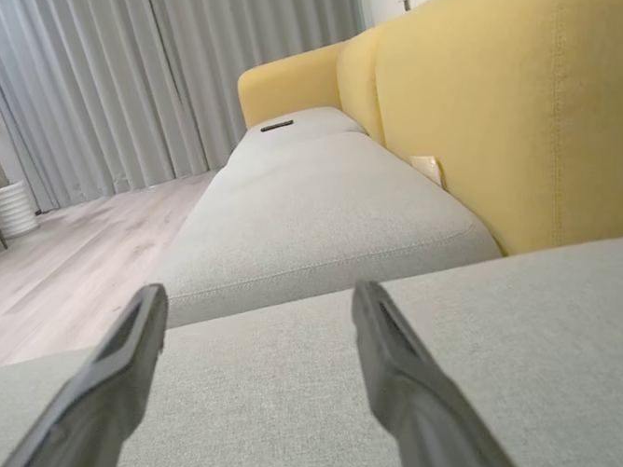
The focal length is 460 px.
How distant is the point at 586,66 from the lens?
21.50 inches

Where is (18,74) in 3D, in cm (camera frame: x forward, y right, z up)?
(353.3, -238.1, 131.0)

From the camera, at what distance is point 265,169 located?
48.61 inches

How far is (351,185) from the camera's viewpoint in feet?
3.017

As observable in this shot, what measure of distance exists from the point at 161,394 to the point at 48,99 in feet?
13.228

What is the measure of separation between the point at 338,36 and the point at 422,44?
2.848 metres

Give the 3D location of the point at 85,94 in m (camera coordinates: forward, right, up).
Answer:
(3.621, -1.843, 1.142)

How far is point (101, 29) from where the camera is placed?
11.417ft

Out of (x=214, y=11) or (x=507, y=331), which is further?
(x=214, y=11)

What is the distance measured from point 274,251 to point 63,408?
0.646 metres

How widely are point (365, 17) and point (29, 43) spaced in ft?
8.525

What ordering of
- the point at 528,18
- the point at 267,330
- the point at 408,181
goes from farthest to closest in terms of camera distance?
the point at 408,181, the point at 528,18, the point at 267,330

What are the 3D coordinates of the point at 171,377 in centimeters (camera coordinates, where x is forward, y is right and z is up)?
(38.2, -12.1, -12.6)

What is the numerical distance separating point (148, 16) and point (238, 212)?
10.596 feet

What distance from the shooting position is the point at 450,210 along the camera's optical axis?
0.747 m

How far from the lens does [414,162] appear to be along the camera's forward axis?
3.661ft

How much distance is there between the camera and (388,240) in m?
0.691

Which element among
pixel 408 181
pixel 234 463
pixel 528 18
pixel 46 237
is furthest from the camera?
pixel 46 237

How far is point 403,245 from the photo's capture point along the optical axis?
2.234 ft

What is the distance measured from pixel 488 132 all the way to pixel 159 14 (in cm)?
346.7

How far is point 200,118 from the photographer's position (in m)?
3.746

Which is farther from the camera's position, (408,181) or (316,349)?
(408,181)

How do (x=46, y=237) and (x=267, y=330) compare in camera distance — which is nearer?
(x=267, y=330)
